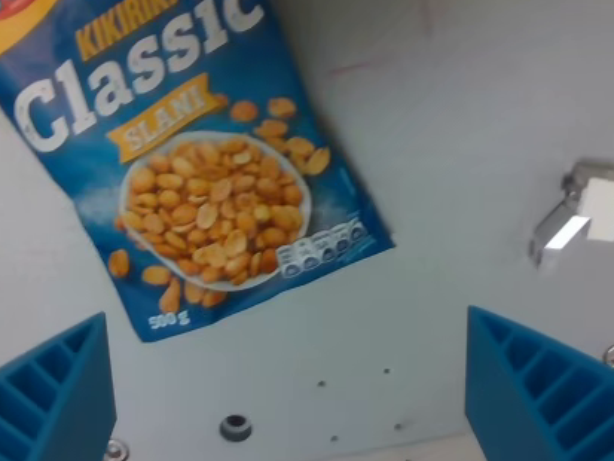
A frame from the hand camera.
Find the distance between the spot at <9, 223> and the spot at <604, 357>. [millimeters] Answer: ~317 mm
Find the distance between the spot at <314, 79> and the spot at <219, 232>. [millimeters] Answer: ~84 mm
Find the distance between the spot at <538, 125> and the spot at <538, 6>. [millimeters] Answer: ~55 mm
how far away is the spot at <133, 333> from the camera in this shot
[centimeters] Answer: ~46.9 cm
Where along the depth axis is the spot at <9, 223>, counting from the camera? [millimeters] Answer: ~444 mm
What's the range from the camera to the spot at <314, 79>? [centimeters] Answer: ~42.3 cm
